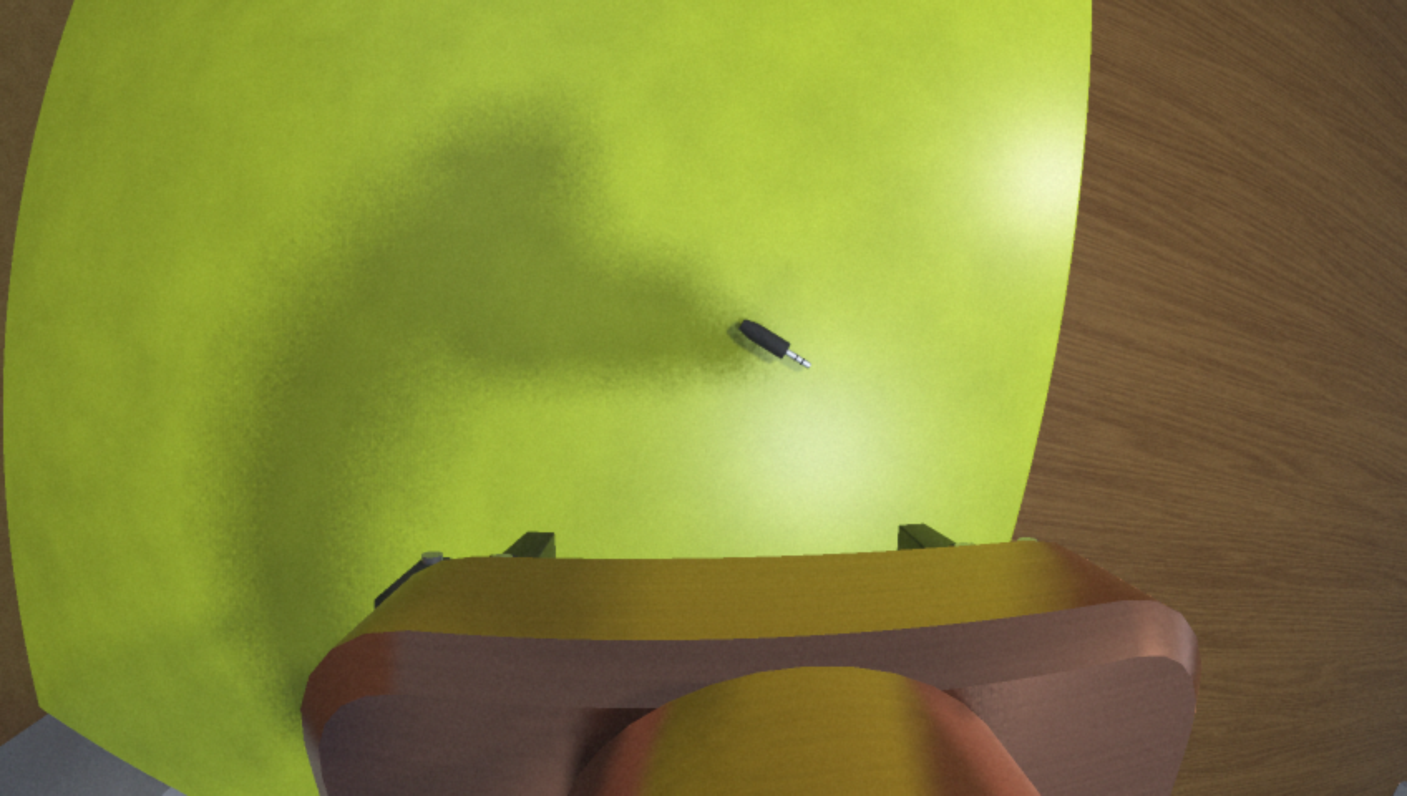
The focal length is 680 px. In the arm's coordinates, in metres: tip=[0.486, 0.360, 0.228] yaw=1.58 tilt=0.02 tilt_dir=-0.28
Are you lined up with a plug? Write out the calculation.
Plug: at (770, 342)
Where the gripper would land: (708, 437)
Error right in the picture ≈ 0.030 m
Error up in the picture ≈ 0.046 m
Picture right, in the arm's axes = (cos(yaw), sin(yaw)) = (cos(1.58), sin(1.58)) = (-0.009, 1.000)
Picture up, in the arm's axes = (-sin(yaw), cos(yaw)) = (-1.000, -0.009)
Move = error right × picture right + error up × picture up = 0.030 × (-0.009, 1.000) + 0.046 × (-1.000, -0.009) = (-0.046, 0.030) m
New position = tip + move = (0.486, 0.360) + (-0.046, 0.030) = (0.440, 0.390) m
Distance to move = √((-0.046)² + 0.030²) = 0.055 m
Lined up (within 0.02 m)? 0.055 ≥ 0.02, so no
